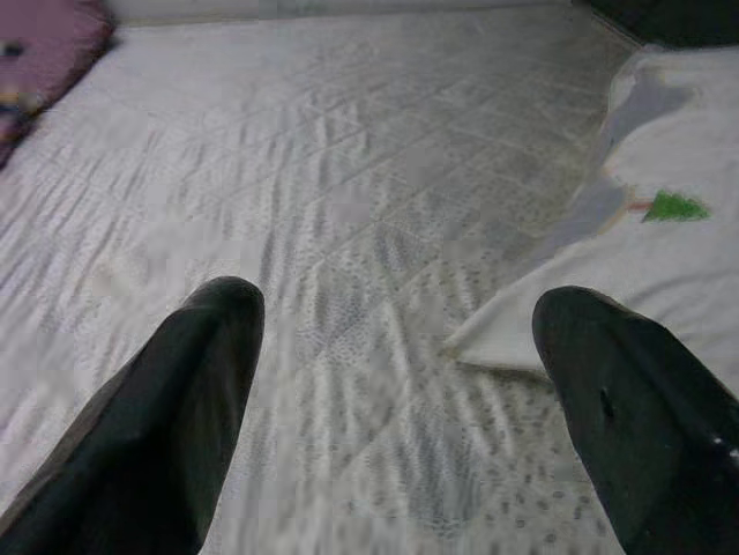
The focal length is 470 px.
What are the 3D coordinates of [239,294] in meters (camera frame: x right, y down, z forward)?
(-0.026, 0.003, 0.092)

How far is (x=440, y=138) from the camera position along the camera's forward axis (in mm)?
775

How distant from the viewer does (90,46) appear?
1.065 m

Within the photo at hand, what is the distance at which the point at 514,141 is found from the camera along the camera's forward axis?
761 mm

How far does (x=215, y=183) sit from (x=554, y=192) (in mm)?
491

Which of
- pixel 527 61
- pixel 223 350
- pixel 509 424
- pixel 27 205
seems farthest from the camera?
pixel 527 61

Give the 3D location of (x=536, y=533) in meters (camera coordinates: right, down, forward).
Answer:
(0.122, 0.188, 0.344)

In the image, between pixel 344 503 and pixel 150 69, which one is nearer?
pixel 344 503

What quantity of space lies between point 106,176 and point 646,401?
0.812m

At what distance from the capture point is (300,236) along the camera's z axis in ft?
1.960

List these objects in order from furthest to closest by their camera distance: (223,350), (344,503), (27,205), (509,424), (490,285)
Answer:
(27,205), (490,285), (509,424), (344,503), (223,350)

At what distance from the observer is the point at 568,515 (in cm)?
35.3

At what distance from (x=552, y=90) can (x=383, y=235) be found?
0.543 m

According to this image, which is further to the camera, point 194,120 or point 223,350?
point 194,120

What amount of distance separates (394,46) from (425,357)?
88.2 centimetres

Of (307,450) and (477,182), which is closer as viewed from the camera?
(307,450)

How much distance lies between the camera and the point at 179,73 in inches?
39.44

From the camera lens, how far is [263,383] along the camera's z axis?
1.456 feet

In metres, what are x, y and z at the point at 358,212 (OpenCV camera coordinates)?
(-0.018, -0.091, 0.631)

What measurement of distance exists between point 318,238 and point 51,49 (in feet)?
2.993

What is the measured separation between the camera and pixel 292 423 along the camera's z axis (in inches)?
16.27

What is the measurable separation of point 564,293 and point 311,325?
408 mm

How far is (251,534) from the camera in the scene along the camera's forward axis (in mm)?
351
